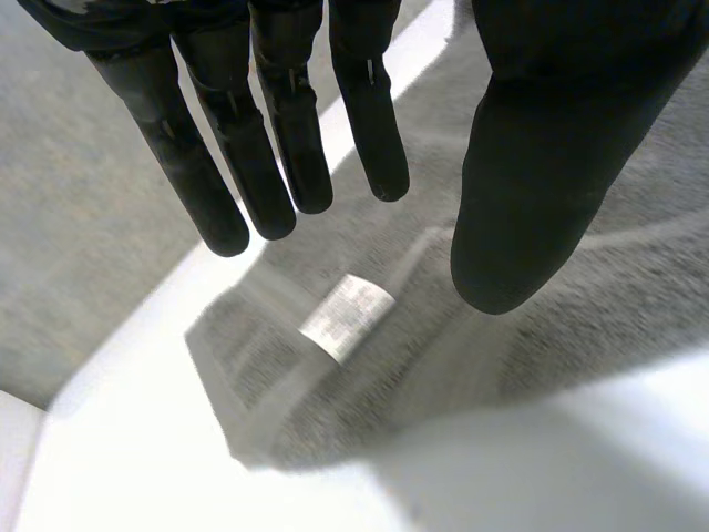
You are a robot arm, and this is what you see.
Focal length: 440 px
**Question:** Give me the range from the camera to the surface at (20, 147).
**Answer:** The camera sees the surface at (20, 147) at a depth of 0.553 m.

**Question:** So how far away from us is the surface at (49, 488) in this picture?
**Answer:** From where the picture was taken, the surface at (49, 488) is about 0.447 m away.

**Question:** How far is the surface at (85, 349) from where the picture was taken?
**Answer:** The surface at (85, 349) is at a depth of 0.646 m.

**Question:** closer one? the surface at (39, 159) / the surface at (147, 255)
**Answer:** Of the surface at (39, 159) and the surface at (147, 255), the one in front from the camera's view is the surface at (39, 159).

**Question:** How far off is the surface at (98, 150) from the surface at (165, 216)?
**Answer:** The real-world distance between the surface at (165, 216) and the surface at (98, 150) is approximately 0.124 m.

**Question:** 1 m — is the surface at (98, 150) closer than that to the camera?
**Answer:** yes

